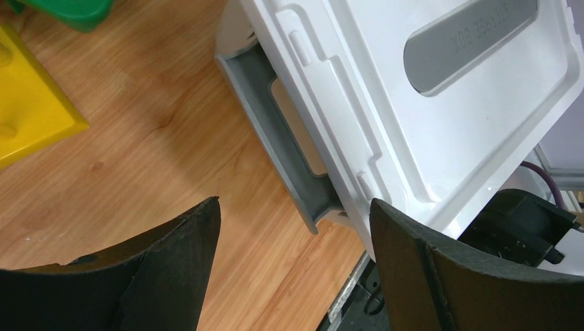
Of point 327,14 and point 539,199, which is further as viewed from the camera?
point 539,199

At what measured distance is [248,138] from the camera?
0.28 meters

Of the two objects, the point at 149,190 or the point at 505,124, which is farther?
the point at 149,190

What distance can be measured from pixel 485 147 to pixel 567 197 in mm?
574

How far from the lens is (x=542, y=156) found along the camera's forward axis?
548mm

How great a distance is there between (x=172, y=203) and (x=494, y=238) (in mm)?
279

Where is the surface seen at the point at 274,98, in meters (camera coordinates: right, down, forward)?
(-0.013, -0.040, 0.170)

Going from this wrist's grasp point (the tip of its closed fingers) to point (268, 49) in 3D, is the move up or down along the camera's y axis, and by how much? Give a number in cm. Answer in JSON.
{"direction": "up", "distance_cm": 6.8}

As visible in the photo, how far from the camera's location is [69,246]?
0.21 m

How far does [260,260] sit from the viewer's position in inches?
11.22

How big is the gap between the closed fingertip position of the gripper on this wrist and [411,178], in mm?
65

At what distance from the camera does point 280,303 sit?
0.30 m

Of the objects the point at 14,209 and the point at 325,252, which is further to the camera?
the point at 325,252

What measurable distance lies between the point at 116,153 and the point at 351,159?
186 mm

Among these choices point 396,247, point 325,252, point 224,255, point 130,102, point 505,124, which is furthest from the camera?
point 325,252

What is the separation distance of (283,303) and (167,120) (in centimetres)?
20.5

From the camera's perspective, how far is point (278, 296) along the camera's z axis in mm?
295

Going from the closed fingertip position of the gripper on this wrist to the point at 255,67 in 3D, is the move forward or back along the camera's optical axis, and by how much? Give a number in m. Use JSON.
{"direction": "forward", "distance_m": 0.023}

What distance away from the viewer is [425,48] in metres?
0.17

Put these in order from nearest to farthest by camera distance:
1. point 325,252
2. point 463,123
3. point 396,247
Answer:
1. point 396,247
2. point 463,123
3. point 325,252

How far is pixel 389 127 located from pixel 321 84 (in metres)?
0.04

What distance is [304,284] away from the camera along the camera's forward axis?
30.9 centimetres

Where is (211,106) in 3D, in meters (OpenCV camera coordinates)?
(-0.076, -0.054, 0.262)

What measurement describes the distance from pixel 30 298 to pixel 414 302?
9.4cm

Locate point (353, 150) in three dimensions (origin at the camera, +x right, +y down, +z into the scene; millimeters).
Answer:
(27, -8, 142)

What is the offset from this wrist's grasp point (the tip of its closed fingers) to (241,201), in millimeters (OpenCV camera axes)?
(-50, 13, 126)

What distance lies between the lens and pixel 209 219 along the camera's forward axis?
129 millimetres
